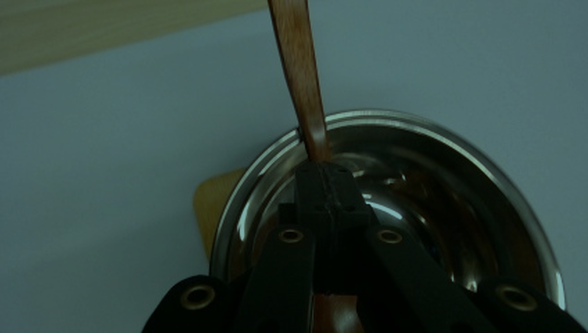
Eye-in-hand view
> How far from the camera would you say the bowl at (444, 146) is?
136 mm, roughly.
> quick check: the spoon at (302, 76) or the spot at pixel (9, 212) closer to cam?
The spoon at (302, 76) is nearer the lens.
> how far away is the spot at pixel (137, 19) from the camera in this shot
The camera is 231 mm from the spot at pixel (137, 19).
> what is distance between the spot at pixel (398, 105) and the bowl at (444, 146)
It's about 71 mm.
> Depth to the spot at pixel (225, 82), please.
Close to 196 mm.
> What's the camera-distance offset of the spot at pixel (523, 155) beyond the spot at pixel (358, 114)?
Something like 59 mm.
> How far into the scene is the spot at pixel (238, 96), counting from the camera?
I'd estimate 193 mm.
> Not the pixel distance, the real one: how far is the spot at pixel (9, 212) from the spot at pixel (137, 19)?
About 159 mm apart.
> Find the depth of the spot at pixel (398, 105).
That's 200 mm.
